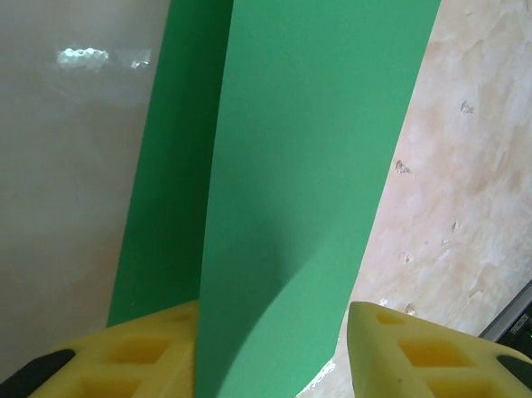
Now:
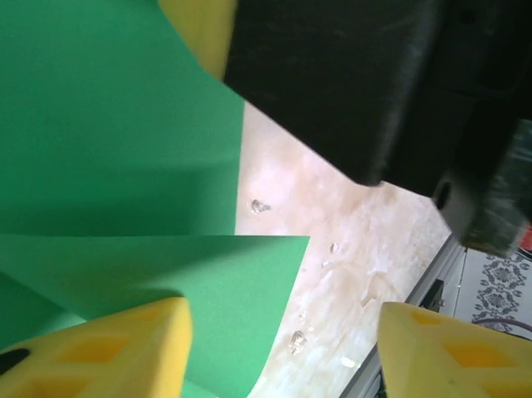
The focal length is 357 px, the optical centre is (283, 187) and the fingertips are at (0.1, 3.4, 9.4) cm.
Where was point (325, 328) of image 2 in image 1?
[434, 307]
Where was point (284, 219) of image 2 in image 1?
[420, 186]
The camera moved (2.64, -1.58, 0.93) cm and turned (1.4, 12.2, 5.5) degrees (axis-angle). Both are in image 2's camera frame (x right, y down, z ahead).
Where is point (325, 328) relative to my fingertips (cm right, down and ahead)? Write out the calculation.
Match in image 1: (434, 307)
Lens distortion: small
Corrected for the turn = (434, 307) rotated by (-1.4, -12.2, -5.5) degrees = (362, 298)
Shift in x = 362 − 325 = 37 px
Pixels from centre = 362 − 283 = 79 px
Depth = (focal length × move right − pixels from centre × move ahead) / shift = (357 × 2.64 − 79 × 0.93) / 37 = (942.48 − 73.47) / 37 = 869.01 / 37 = 23.5 cm
Right of the camera = (x − centre x) × depth / focal length = (325 − 283) × 23.5 / 357 = 2.8 cm
Down from the camera = (y − centre y) × depth / focal length = (328 − 187) × 23.5 / 357 = 9.3 cm
From the fingertips = (right, down, depth) − fingertips = (2.8, 9.3, 23.5) − (0.1, 3.4, 9.4) = (2.7, 5.9, 14.1) cm
Would the fingertips close on that exact spot? no
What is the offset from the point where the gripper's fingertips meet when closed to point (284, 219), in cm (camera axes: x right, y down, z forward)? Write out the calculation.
Match in image 1: (420, 186)
Lens distortion: small
Corrected for the turn = (420, 186) rotated by (-1.4, -12.2, -5.5) degrees = (338, 186)
Shift in x = 338 − 284 = 54 px
Pixels from centre = 338 − 283 = 55 px
Depth = (focal length × move right − pixels from centre × move ahead) / shift = (357 × 2.64 − 55 × 0.93) / 54 = (942.48 − 51.15) / 54 = 891.33 / 54 = 16.5 cm
Right of the camera = (x − centre x) × depth / focal length = (284 − 283) × 16.5 / 357 = 0.0 cm
Down from the camera = (y − centre y) × depth / focal length = (219 − 187) × 16.5 / 357 = 1.5 cm
From the fingertips = (right, down, depth) − fingertips = (0.0, 1.5, 16.5) − (0.1, 3.4, 9.4) = (-0.1, -1.9, 7.1) cm
Would the fingertips close on that exact spot? no
